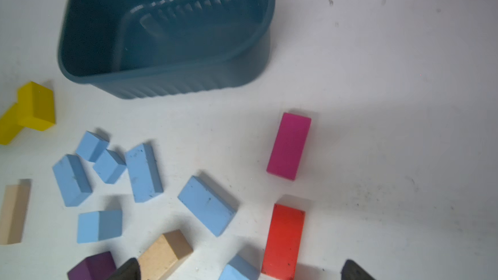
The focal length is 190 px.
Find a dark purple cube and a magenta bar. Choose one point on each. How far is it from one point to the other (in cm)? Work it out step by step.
Dark purple cube: at (96, 267), depth: about 20.7 cm
Magenta bar: at (290, 140), depth: about 19.1 cm
Gap in the image plane: about 24.1 cm
Depth gap = 20.7 - 19.1 = 1.6 cm
Distance = sqrt(gap in the image plane^2 + depth gap^2) = sqrt(24.1^2 + 1.6^2) = 24.2 cm
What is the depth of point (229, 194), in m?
0.21
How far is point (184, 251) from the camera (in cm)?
19.5
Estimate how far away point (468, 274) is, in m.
0.15
